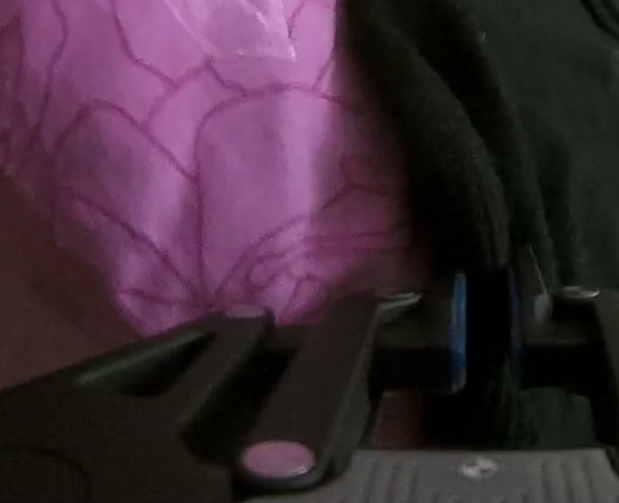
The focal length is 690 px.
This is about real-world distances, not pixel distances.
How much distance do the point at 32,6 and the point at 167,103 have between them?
0.104 ft

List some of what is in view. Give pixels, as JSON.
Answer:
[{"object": "black garment", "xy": [516, 43]}]

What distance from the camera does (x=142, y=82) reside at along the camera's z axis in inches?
4.89

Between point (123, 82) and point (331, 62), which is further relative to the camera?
point (331, 62)

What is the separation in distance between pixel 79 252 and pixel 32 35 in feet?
0.13

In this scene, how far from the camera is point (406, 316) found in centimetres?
10.6

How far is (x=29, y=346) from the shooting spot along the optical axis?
0.413 ft

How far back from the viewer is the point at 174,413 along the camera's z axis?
75mm

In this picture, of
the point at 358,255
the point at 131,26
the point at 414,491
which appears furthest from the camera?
the point at 358,255

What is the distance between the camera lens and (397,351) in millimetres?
97

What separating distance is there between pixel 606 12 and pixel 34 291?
352 millimetres

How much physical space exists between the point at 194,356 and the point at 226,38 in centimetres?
6.8

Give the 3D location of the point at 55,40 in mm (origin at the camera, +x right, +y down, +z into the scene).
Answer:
(-48, -35, 115)

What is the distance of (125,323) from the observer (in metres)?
0.13

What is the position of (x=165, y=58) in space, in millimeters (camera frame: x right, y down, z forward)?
(-29, -35, 126)

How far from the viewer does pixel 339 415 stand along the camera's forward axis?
74 mm

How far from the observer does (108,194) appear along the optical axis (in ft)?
0.41

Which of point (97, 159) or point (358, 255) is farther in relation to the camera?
point (358, 255)
